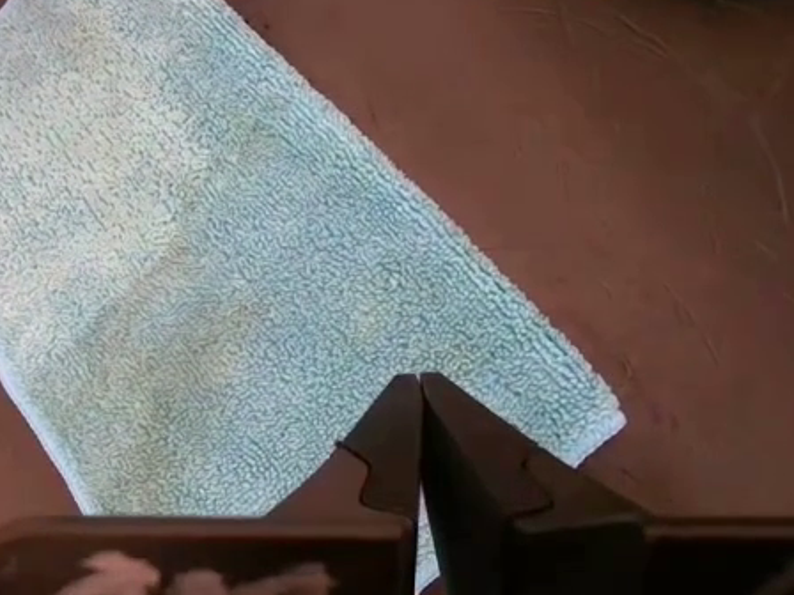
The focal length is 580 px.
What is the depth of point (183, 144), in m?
0.215
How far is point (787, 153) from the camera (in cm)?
16.6
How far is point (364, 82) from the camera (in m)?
0.208
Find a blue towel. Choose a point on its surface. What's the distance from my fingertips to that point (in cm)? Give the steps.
Where the fingertips would meet: at (415, 396), depth ~ 10.9 cm
Blue towel: at (210, 268), depth ~ 19.4 cm
Ahead = object depth - fingertip depth = 19.4 - 10.9 = 8.5 cm
Right of the fingertips ~ -6.1 cm
Down from the fingertips ~ -2.9 cm
Distance = sqrt(ahead**2 + right**2 + down**2) = sqrt(8.5**2 + (-6.1)**2 + (-2.9)**2) = 10.9 cm
